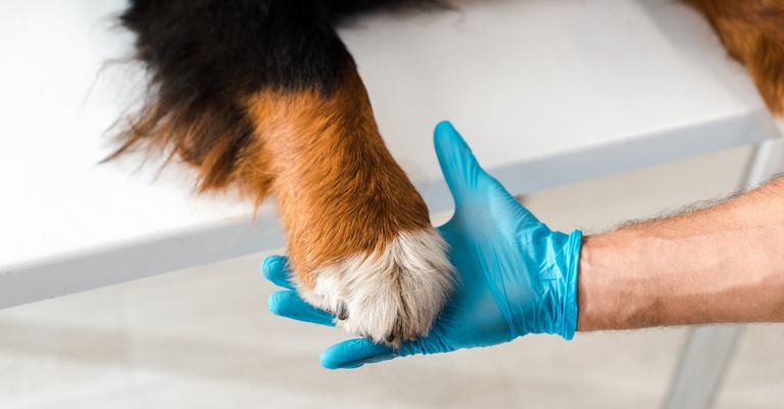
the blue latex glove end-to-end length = 0.22 metres
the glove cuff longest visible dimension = 0.07 metres
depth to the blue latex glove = 0.89 metres
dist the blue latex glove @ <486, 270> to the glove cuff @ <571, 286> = 0.06 metres
